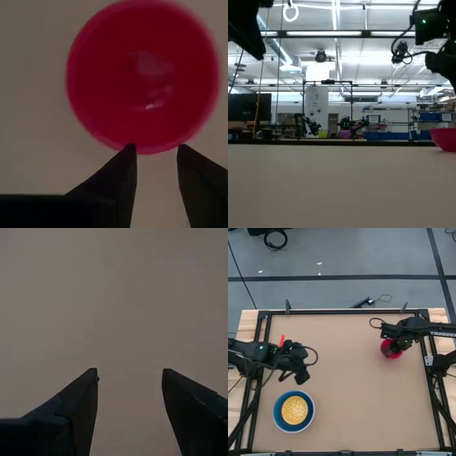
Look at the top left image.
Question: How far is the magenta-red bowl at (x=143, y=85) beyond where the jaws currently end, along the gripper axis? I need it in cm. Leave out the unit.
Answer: 8.8

